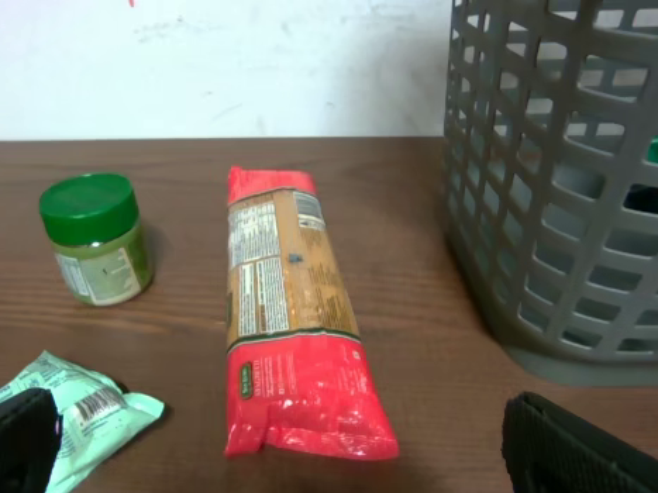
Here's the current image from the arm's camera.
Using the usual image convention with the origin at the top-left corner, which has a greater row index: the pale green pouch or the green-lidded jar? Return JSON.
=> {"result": "the pale green pouch"}
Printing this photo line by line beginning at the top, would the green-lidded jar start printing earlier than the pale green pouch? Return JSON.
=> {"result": "yes"}
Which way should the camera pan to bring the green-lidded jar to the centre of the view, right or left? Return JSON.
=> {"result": "left"}
